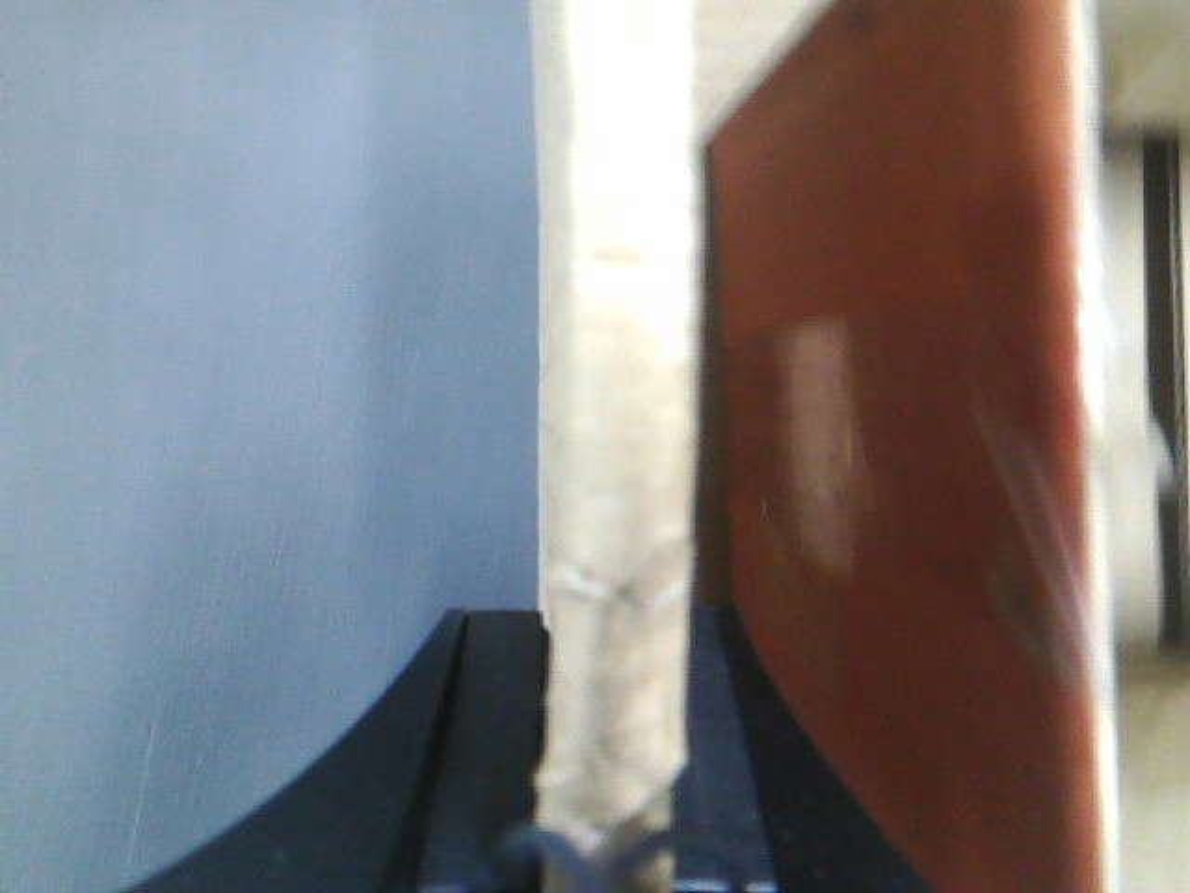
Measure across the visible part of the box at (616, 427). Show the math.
True size ≈ 1.6 cm
Endpoints: (541, 427), (695, 428)
Size in the image = √((695 − 541)² + (428 − 427)²) = 154 px
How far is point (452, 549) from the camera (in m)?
0.369
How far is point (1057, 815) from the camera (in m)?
0.121
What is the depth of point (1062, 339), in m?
0.117
